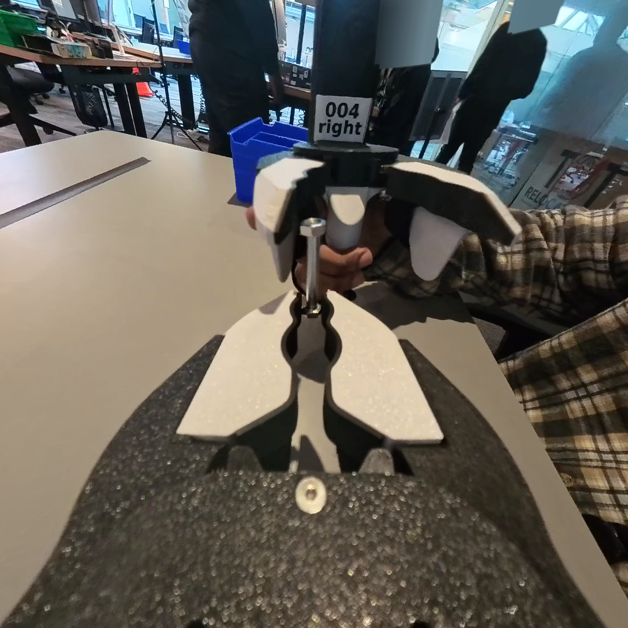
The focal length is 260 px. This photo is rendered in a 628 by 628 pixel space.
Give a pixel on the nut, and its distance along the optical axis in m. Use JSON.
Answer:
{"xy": [314, 310], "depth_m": 0.130}

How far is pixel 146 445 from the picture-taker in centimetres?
6.0

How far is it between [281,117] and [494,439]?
404.1 cm

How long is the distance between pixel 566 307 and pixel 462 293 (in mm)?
142

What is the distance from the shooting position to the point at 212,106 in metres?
1.265

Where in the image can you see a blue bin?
(258, 149)

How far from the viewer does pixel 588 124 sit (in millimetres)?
2107

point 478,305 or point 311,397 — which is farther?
point 478,305

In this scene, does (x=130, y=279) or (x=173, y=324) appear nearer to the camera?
(x=173, y=324)

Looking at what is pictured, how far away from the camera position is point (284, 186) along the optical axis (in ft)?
0.345

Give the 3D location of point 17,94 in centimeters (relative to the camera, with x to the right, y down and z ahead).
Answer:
(-183.4, -135.8, 163.0)

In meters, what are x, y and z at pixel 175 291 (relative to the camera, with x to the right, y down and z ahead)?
(-0.148, -0.024, 0.282)

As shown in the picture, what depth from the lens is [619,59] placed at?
2.003 m

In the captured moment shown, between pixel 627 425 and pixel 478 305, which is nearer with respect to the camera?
pixel 627 425

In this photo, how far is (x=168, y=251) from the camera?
33.0 centimetres

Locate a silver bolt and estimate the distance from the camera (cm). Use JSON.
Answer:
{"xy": [312, 268], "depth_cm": 11.6}

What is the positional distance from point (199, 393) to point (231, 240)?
340 millimetres

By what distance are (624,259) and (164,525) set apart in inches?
16.53

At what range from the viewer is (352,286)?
21.5 centimetres

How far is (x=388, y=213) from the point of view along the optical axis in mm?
178
